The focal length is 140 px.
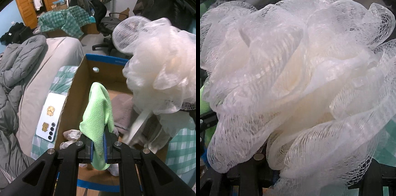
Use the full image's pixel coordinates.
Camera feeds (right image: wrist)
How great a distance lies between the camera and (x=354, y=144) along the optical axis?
0.201 feet

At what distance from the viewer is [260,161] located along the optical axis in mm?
77

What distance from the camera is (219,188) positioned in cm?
5.3

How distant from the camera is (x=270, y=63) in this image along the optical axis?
6.4 cm

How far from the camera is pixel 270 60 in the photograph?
64mm

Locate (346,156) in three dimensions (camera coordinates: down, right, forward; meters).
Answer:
(0.030, 0.024, 0.063)

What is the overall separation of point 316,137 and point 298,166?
17mm

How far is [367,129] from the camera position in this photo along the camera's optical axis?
63 mm

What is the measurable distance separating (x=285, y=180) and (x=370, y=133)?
52 mm

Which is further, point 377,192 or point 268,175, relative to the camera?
point 268,175

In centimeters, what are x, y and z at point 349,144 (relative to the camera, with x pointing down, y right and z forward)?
(2.2, 2.4, 6.1)

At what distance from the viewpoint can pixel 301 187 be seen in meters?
0.071

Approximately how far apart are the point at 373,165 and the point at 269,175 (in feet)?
0.195

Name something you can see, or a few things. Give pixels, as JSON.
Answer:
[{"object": "white mesh bath loofah", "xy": [303, 84]}]

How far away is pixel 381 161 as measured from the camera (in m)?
0.206

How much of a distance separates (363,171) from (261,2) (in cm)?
106.1
